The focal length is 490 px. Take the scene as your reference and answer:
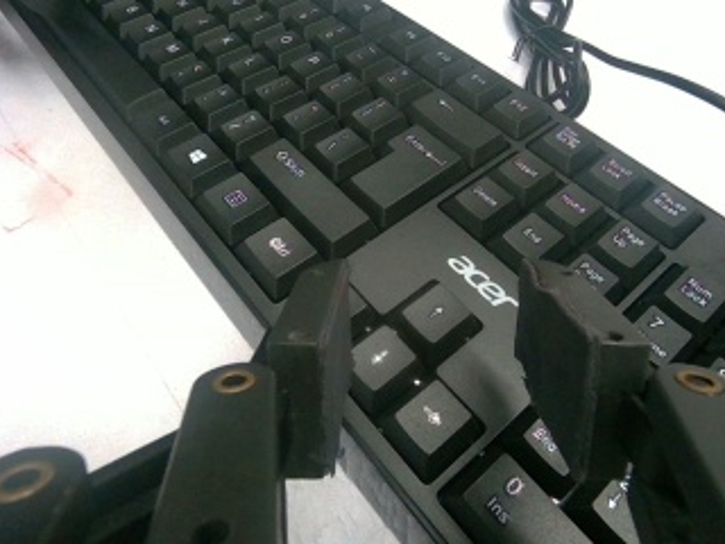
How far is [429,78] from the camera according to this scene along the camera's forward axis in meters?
0.185

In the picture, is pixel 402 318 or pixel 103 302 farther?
pixel 103 302

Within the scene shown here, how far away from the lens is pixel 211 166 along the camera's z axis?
0.521 ft

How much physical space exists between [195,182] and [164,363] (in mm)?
56

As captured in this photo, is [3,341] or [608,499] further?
[3,341]

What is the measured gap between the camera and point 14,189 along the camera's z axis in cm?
18.1

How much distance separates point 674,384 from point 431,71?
0.153 m

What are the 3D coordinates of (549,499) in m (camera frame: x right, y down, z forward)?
(0.039, 0.048, 0.101)

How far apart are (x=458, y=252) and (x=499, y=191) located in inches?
0.97

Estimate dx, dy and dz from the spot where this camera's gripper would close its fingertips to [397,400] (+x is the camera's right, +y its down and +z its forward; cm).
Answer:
(-0.7, 2.5, 0.7)

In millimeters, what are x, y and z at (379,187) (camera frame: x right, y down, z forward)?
(5, -26, 150)

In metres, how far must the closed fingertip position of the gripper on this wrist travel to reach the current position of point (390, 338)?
0.018

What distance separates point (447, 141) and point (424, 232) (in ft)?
0.127

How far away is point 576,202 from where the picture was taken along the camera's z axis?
0.474ft

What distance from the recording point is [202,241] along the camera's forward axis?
14.9cm

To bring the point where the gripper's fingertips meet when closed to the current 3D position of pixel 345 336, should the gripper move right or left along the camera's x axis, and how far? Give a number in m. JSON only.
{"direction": "left", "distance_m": 0.019}

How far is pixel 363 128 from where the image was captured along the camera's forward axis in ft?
0.542

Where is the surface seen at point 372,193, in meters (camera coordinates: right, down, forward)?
(0.003, -0.024, 0.149)

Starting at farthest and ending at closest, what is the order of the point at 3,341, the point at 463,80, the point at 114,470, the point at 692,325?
the point at 463,80, the point at 3,341, the point at 692,325, the point at 114,470

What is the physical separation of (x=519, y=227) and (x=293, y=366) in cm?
9.1

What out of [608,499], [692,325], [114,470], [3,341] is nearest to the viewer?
[114,470]

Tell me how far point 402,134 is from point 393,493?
0.357 feet

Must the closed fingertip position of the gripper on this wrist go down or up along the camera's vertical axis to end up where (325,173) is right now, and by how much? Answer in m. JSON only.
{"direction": "up", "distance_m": 0.038}

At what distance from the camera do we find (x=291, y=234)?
142mm

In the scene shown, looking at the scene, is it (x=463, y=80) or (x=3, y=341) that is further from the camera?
(x=463, y=80)

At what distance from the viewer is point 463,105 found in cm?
17.8

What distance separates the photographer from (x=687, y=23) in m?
0.248
